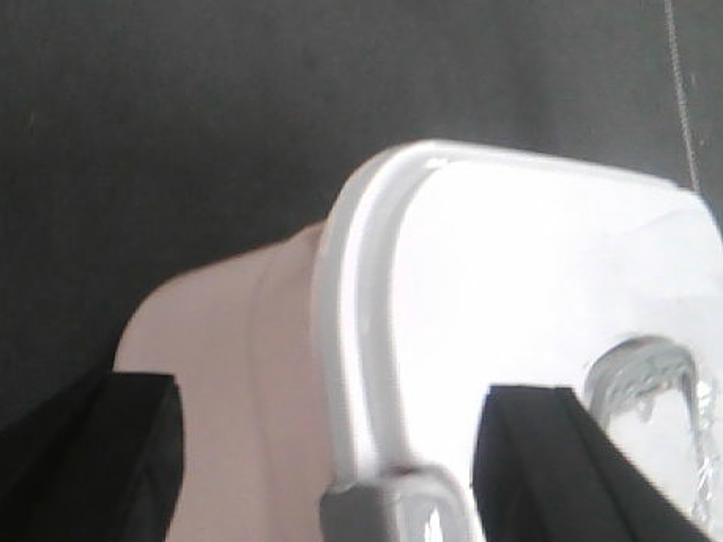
> Is the spot at pixel 320,161 further away from the camera than the spot at pixel 446,402? Return a boolean.
True
> I want to know how far the spot at pixel 177,90 is from the camera. Answer in mm.
354 millimeters, roughly.
> how far away is the spot at pixel 404,279 from the camera in this shot
Answer in mm.
Depth: 206 millimeters.
> In this picture, how far from the camera is the spot at pixel 273,281 (mm)?
Roughly 239 millimeters from the viewpoint.
> Which is closer to the camera if you compare the spot at pixel 608,326 and the spot at pixel 300,323?
The spot at pixel 300,323 is closest.
> how far between the spot at pixel 177,90 and the spot at pixel 404,279
Answer in mm.
Straight line: 196 millimeters.
> How long would a straight line from the spot at pixel 273,281 to the spot at pixel 300,323 be (mm)?
33 millimeters
